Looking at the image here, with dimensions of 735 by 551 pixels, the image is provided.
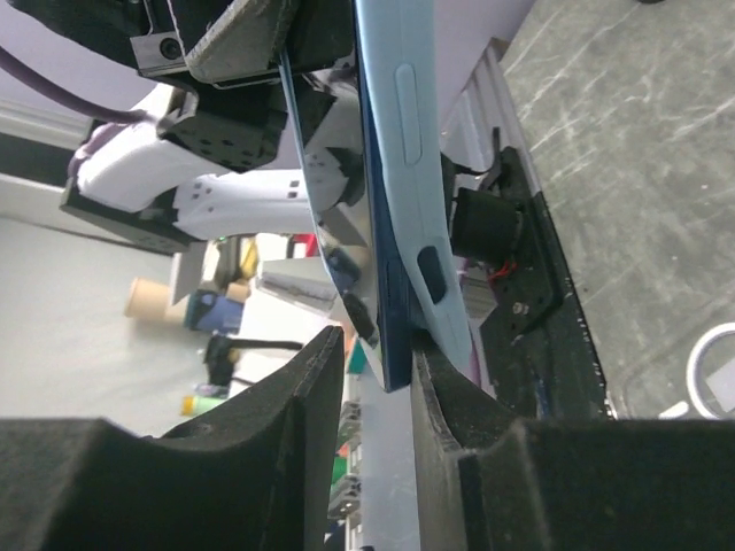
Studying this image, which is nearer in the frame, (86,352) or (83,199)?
(83,199)

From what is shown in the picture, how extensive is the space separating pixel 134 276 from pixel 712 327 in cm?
325.5

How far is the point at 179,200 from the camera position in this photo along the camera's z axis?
1.538 feet

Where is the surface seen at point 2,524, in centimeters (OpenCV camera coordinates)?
(-2.2, 1.5, 3.1)

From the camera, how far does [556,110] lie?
0.45 metres

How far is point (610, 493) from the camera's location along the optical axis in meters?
0.03

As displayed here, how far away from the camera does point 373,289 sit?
122 millimetres

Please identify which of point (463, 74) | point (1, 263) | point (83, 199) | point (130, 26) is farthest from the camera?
point (1, 263)

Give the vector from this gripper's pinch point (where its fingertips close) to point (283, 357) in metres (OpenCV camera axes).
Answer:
(-0.471, 0.441, 2.669)

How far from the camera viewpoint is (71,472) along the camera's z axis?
34mm

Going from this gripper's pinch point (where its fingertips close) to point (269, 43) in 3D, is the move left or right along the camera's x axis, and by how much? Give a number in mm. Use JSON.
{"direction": "left", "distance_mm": 26}

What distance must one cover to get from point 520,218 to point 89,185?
0.36m

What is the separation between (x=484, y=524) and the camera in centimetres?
4.6

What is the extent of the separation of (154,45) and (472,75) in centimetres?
58.3

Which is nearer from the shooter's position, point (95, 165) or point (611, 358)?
point (611, 358)

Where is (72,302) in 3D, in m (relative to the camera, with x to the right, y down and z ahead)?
(-1.669, 0.153, 2.904)

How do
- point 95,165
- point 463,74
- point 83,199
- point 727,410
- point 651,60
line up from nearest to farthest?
1. point 727,410
2. point 651,60
3. point 95,165
4. point 83,199
5. point 463,74

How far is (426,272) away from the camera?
0.359ft

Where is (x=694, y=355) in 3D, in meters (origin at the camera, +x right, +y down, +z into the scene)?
(0.179, 0.044, 0.262)

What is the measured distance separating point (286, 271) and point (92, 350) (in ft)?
7.88

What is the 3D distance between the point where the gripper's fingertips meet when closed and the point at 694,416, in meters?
0.21

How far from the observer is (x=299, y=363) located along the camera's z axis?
11.1 centimetres

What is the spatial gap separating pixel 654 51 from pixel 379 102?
0.35 m

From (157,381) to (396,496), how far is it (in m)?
2.49

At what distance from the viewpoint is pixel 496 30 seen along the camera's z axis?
60.5cm

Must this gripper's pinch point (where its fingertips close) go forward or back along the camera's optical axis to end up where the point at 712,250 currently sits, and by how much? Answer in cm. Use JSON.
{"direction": "forward", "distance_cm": 11.5}

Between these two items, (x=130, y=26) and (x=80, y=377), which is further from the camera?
(x=80, y=377)
